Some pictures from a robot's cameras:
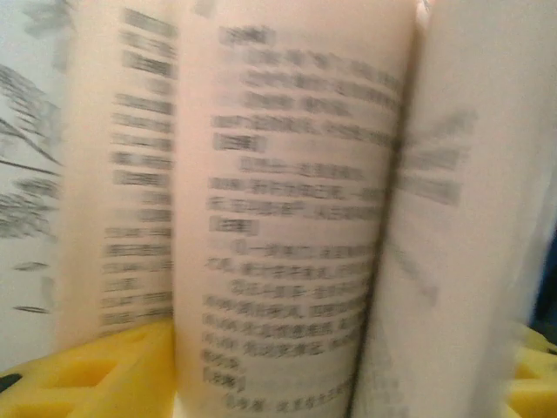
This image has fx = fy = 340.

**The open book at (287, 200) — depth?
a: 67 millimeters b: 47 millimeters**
a

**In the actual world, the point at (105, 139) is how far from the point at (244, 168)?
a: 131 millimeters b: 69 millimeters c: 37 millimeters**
c

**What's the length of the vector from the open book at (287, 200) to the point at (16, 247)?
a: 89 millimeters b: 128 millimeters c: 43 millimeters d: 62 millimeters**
d

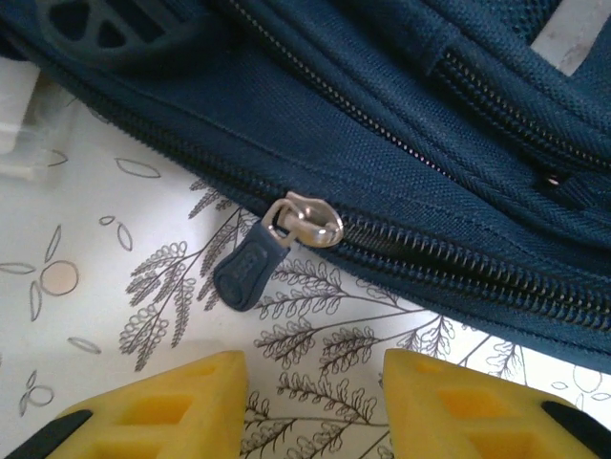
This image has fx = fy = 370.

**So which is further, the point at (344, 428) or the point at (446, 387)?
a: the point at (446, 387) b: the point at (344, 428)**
b

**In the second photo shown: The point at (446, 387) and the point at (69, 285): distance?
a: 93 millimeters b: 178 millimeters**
a

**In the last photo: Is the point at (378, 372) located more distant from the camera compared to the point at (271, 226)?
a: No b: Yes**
b

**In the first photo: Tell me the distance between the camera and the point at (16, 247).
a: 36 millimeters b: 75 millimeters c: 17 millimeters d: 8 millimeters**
b

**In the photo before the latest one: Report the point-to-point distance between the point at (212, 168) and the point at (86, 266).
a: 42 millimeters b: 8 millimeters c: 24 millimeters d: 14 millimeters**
a

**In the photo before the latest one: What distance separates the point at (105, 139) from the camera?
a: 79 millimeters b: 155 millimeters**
a

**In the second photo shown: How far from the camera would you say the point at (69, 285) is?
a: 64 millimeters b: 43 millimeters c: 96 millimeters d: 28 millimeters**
c

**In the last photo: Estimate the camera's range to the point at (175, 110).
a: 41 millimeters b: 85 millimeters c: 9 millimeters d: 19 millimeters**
b

